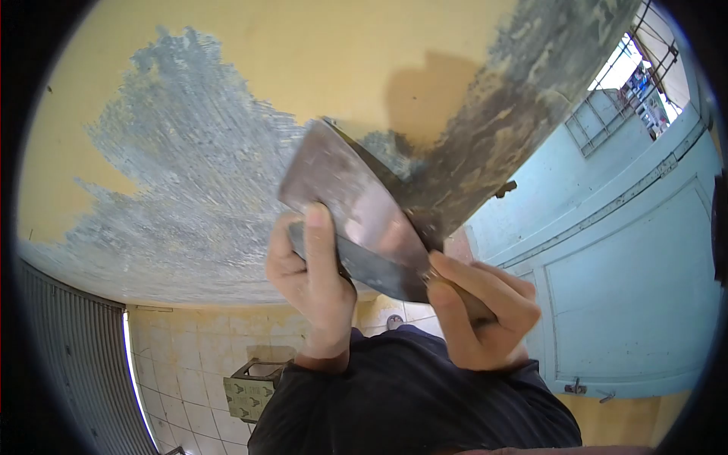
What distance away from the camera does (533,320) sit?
0.435 feet

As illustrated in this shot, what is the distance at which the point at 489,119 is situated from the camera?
0.456ft

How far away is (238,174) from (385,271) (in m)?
0.14

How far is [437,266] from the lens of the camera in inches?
6.04

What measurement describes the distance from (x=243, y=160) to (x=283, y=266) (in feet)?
0.29

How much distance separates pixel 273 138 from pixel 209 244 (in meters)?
0.22

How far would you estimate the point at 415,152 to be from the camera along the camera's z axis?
16.9 centimetres

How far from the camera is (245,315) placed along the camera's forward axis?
1303mm

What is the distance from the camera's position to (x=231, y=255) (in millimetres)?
315

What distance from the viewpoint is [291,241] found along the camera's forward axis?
0.572ft

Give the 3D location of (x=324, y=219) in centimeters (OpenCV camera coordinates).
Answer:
(-3.3, -0.6, 15.6)

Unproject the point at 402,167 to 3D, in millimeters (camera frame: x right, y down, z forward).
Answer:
(24, -49, 186)

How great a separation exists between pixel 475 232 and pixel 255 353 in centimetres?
191.0

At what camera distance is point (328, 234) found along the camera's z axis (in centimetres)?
15.9

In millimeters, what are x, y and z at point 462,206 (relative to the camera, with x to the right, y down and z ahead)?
(112, -28, 279)

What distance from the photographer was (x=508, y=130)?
0.15 meters
